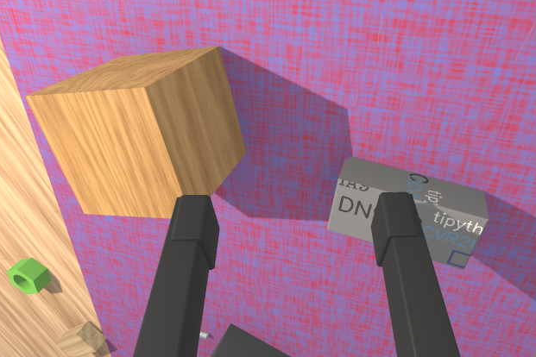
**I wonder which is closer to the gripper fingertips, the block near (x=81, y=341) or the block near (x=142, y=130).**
block near (x=142, y=130)

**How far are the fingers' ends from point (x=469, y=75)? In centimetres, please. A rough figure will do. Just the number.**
9

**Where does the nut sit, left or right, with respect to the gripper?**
left

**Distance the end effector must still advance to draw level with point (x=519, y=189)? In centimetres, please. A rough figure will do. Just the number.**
3

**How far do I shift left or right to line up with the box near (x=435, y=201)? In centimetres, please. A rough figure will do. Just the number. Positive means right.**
6

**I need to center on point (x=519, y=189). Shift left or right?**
right

